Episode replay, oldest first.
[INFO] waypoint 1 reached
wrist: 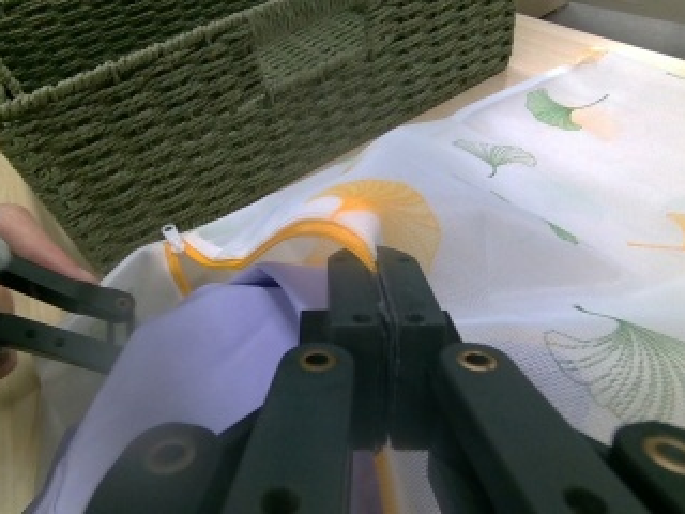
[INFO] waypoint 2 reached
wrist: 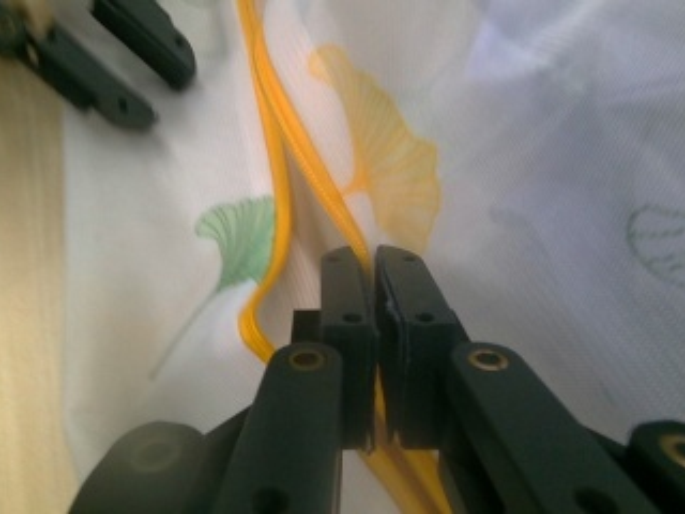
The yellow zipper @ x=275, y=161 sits 14.3 cm from the camera.
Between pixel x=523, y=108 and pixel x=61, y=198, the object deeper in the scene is pixel x=61, y=198.
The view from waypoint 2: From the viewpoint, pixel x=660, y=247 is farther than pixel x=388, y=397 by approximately 2.4 cm.
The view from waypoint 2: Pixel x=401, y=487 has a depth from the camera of 9.3 cm.
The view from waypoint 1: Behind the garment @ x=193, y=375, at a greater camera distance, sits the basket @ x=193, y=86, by 15.5 cm.
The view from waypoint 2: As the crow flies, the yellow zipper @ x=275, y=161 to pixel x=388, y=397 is 8.5 cm.
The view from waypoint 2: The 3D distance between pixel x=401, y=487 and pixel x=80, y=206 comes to 14.0 cm.
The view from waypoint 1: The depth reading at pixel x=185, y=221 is 31.2 cm.
